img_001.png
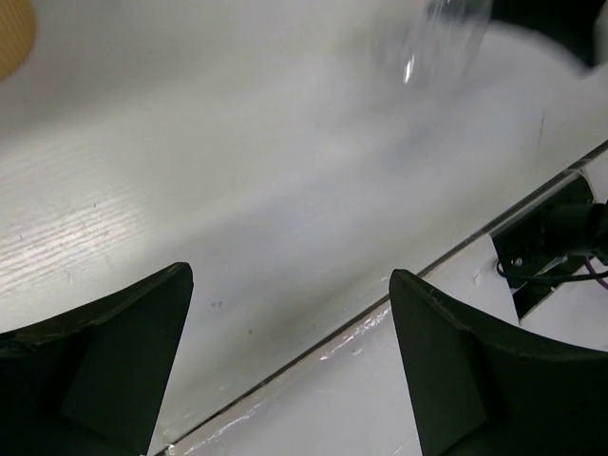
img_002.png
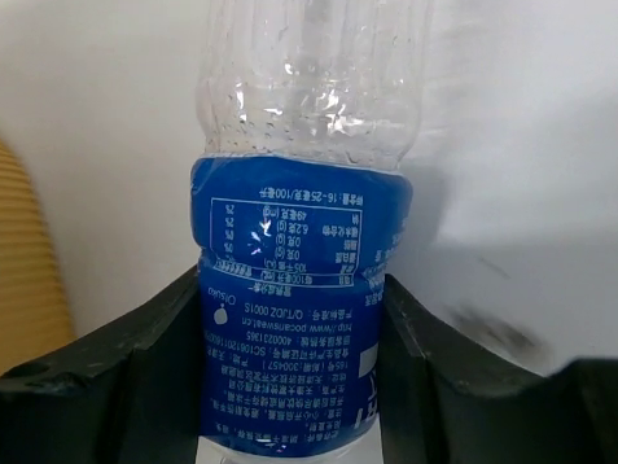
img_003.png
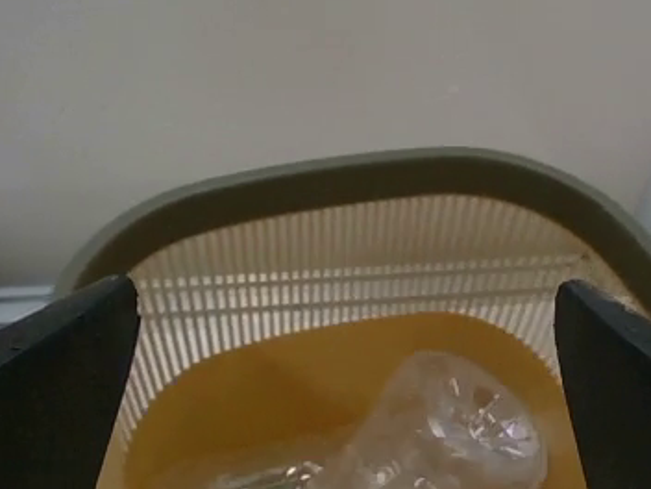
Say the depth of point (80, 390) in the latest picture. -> 12.6 centimetres.
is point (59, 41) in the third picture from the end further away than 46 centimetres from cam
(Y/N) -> N.
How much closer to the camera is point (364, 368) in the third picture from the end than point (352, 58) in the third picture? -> 19.0 centimetres.
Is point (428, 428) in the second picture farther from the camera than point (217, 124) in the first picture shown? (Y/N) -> N.
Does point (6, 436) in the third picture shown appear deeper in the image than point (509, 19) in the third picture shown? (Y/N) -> N.
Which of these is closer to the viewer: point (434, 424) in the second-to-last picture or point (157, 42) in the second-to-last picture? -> Point (434, 424) in the second-to-last picture.
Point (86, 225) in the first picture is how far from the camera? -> 28.7 centimetres.
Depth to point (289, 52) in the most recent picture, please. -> 55.6 centimetres.
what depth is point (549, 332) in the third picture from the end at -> 49.1 centimetres.
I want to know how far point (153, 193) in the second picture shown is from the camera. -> 21.0 centimetres.
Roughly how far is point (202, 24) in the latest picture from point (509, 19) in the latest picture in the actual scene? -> 23.7 centimetres.
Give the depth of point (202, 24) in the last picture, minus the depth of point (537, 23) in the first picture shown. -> 31.7 centimetres.
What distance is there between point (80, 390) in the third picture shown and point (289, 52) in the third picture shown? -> 46.3 centimetres.
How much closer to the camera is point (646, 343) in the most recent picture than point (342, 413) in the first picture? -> 26.0 centimetres.
